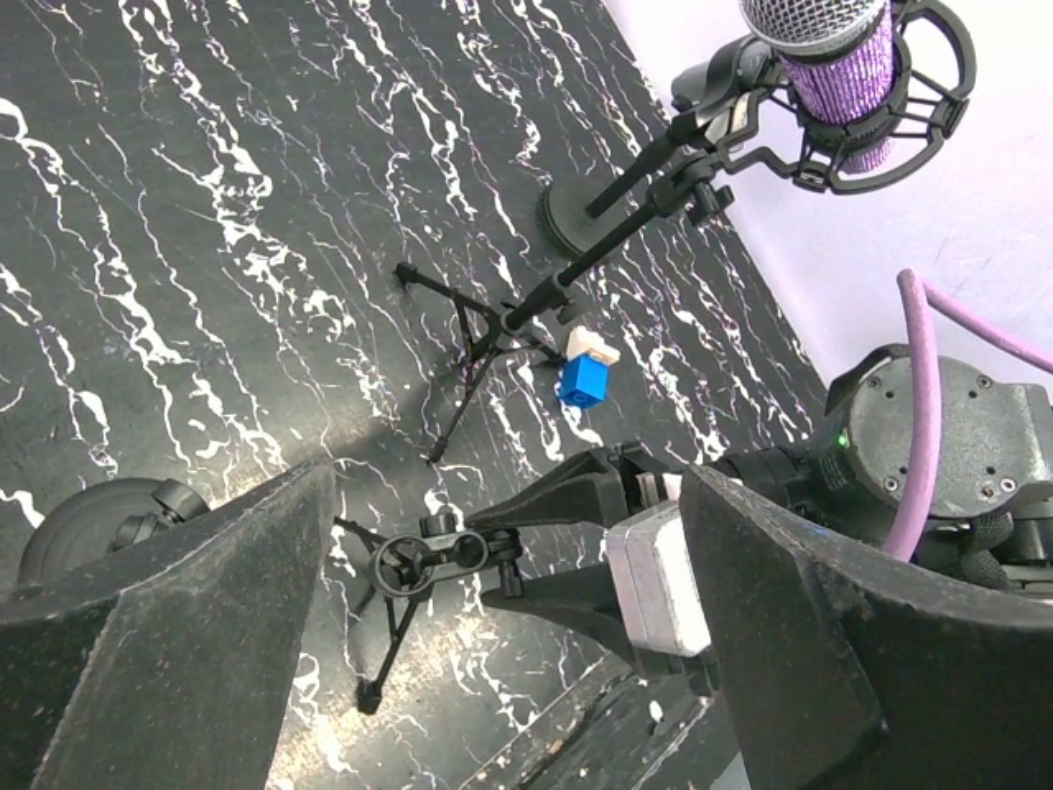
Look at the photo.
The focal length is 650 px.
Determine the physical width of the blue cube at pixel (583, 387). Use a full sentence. The physical width of the blue cube at pixel (583, 387) comes out to 4.1 cm.
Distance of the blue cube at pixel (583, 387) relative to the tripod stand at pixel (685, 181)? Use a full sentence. A straight line from the tripod stand at pixel (685, 181) to the blue cube at pixel (583, 387) would be 28.1 cm long.
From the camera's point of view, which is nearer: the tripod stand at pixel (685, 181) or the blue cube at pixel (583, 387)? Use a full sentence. Out of the tripod stand at pixel (685, 181) and the blue cube at pixel (583, 387), closest to the camera is the tripod stand.
